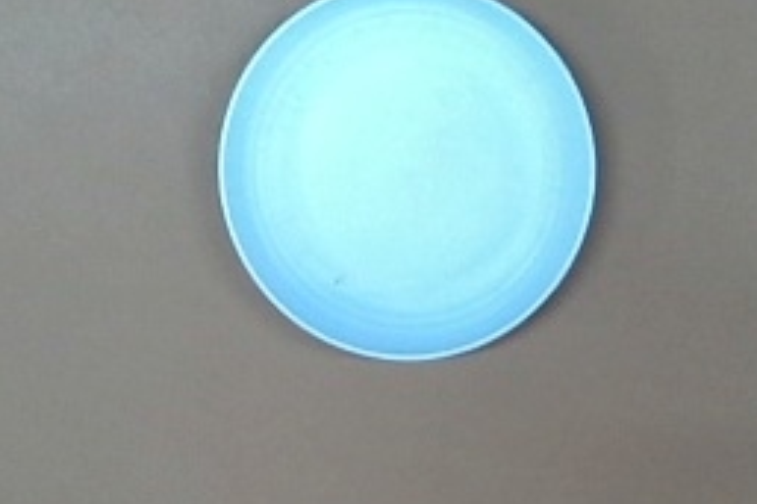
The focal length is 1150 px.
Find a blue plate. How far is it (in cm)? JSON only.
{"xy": [407, 142], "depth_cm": 61.3}
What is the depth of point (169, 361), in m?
0.65
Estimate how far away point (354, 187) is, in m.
0.62
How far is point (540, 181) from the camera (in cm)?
61.0
